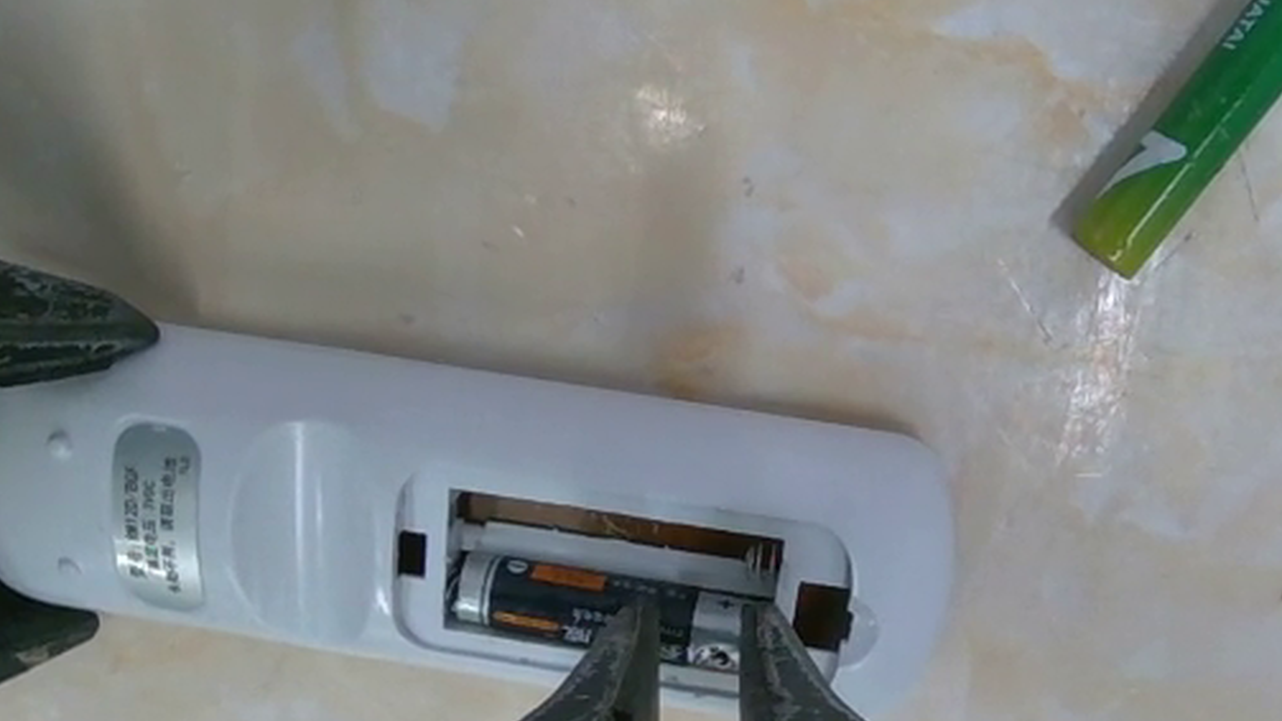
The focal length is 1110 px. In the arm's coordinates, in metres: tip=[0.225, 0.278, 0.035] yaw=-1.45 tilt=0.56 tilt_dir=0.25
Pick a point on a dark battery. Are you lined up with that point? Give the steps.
Dark battery: pixel (541, 602)
Where the gripper would land: (699, 613)
Offset right in the picture ~ -0.022 m
Offset up in the picture ~ 0.001 m
Picture right, in the arm's axes = (cos(yaw), sin(yaw)) = (cos(-1.45), sin(-1.45)) = (0.121, -0.993)
Picture up, in the arm's axes = (-sin(yaw), cos(yaw)) = (0.993, 0.121)
Move = offset right * picture right + offset up * picture up = -0.022 * (0.121, -0.993) + 0.001 * (0.993, 0.121) = (-0.002, 0.022) m
Goal = tip + move = (0.225, 0.278) + (-0.002, 0.022) = (0.223, 0.300) m
Length of the move = sqrt((-0.002)**2 + 0.022**2) = 0.022 m
Lined up (within 0.02 m)? 0.022 >= 0.02, so no
